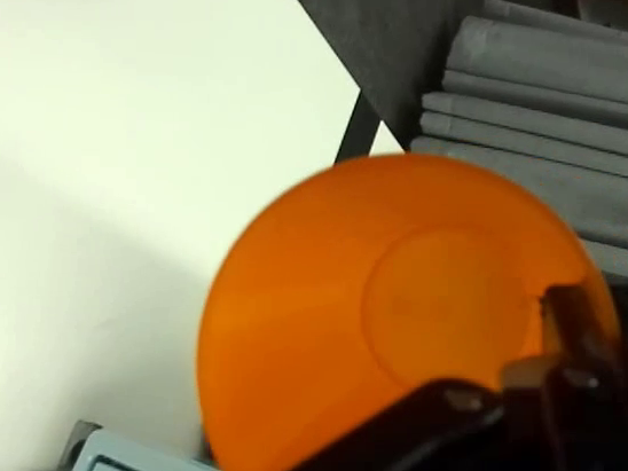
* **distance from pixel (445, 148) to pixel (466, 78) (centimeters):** 24
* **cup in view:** 1.
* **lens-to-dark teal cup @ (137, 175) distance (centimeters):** No dark teal cup in view.
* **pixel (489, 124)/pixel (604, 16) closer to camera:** pixel (489, 124)
